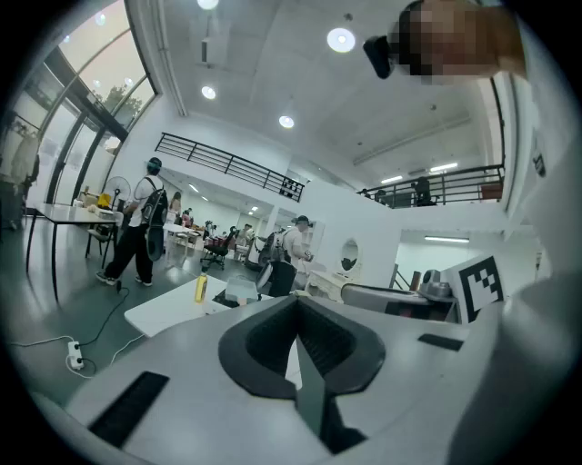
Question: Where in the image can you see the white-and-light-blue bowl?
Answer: Not visible.

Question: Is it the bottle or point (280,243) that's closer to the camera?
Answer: bottle

